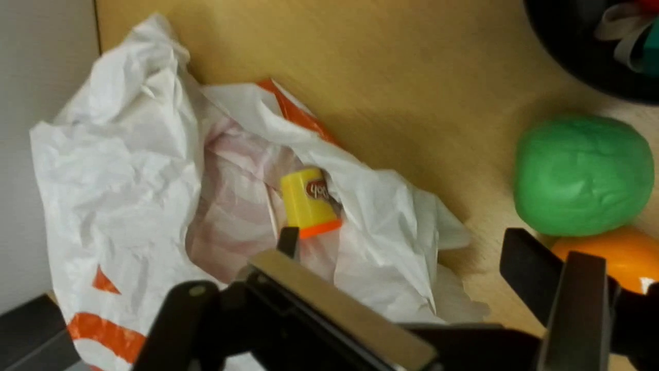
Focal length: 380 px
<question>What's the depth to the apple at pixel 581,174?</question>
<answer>about 22.3 cm</answer>
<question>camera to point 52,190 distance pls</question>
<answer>about 32.1 cm</answer>
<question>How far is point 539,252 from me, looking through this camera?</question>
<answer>about 13.7 cm</answer>
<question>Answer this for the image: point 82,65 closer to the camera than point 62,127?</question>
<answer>no</answer>
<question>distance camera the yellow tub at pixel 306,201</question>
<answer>about 32.3 cm</answer>
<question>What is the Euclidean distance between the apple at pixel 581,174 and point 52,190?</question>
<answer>about 39.6 cm</answer>
